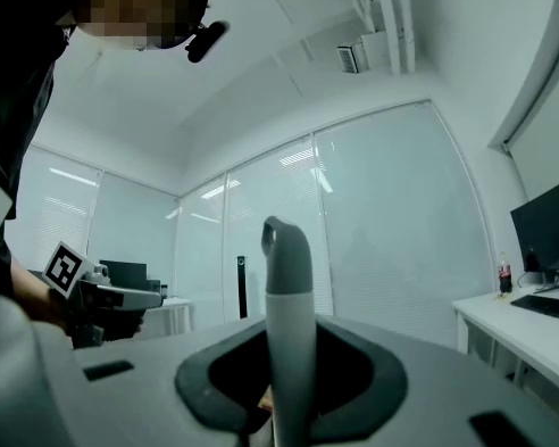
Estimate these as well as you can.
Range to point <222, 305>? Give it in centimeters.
173.6 cm
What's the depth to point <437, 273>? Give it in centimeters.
80.1 cm
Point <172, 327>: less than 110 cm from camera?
no
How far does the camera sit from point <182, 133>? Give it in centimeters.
284.2 cm
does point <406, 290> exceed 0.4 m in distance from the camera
yes
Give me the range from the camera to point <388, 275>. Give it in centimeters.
97.8 cm
